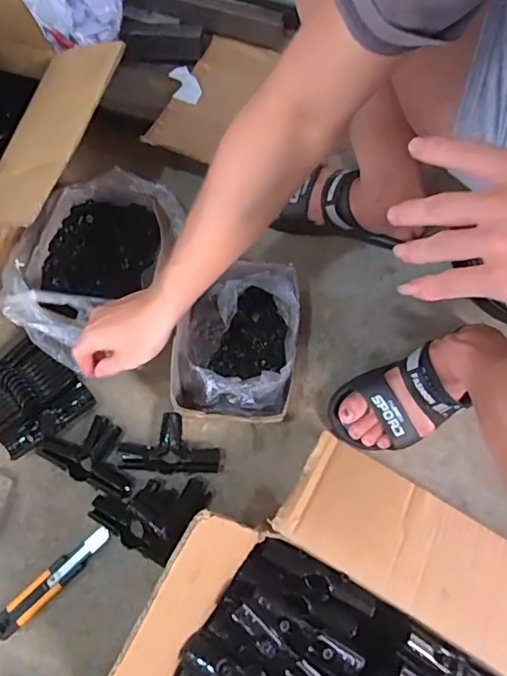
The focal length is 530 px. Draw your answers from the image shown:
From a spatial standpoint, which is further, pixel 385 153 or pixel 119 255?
pixel 119 255

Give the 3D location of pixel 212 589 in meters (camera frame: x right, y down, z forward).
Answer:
(-0.041, 0.250, 0.519)

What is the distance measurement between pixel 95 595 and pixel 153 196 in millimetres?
531

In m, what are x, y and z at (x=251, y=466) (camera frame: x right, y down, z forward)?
(-0.003, 0.177, 0.722)

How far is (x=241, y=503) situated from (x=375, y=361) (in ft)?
0.891

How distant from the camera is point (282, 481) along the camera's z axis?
726mm

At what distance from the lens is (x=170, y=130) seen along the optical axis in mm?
748

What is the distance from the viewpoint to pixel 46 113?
643mm

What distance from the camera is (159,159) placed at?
0.816m

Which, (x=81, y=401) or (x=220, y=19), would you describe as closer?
(x=81, y=401)

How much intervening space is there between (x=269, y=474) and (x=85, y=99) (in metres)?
0.524

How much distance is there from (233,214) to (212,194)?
26 mm

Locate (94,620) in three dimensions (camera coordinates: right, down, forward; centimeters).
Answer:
(-20.4, 36.2, 66.4)

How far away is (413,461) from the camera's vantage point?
72.4 cm

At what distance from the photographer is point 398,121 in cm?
61.6

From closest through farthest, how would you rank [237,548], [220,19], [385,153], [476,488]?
[237,548] → [385,153] → [476,488] → [220,19]

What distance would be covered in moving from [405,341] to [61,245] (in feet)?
1.642

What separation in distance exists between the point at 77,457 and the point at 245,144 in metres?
0.467

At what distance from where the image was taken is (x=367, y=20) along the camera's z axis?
1.125 ft

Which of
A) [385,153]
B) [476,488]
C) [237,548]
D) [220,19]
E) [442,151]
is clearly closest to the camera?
[442,151]

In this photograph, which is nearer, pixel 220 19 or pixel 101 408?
pixel 101 408

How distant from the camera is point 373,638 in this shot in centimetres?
53.8

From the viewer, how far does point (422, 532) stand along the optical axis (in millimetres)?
602
